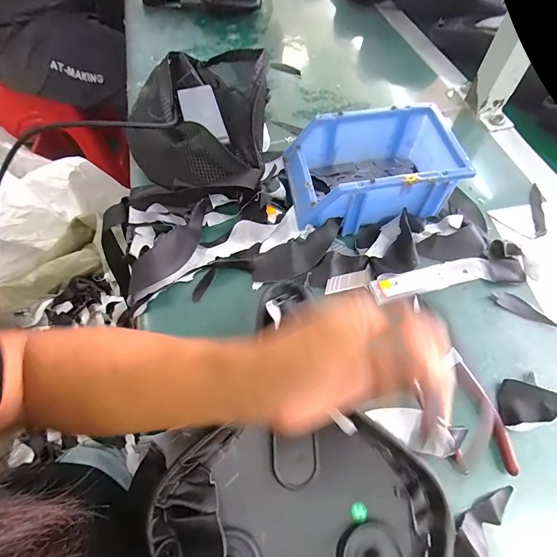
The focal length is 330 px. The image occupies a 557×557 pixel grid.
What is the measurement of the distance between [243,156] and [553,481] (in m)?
0.436

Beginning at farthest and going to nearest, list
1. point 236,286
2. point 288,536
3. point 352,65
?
1. point 352,65
2. point 236,286
3. point 288,536

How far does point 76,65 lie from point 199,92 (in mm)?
934

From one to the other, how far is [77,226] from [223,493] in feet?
2.513

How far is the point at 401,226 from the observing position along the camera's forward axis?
370mm

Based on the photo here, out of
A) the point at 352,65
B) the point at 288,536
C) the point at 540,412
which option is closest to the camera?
the point at 288,536

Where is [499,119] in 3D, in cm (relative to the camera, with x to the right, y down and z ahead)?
(32.3, -23.3, 48.8)

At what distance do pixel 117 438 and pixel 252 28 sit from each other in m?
0.790

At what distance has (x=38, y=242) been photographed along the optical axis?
80.8 centimetres

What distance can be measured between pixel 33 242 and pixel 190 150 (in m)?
0.645

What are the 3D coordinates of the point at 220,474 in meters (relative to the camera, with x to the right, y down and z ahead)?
(-0.039, 0.131, 0.223)

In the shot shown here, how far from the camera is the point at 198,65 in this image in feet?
1.759

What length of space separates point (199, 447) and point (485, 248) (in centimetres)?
35.3

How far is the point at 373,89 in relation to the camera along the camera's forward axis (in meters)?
0.776

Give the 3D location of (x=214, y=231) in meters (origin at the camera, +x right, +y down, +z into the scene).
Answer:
(-0.076, -0.056, 0.397)

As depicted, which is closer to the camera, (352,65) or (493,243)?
(493,243)

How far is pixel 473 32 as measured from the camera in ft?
1.929

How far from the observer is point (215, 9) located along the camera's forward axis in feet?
2.274

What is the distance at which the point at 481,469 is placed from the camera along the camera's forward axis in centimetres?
26.8

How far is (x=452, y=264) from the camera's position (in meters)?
0.359

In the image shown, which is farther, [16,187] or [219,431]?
[16,187]

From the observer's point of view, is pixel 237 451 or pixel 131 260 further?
pixel 131 260

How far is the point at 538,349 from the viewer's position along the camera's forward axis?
32.1cm
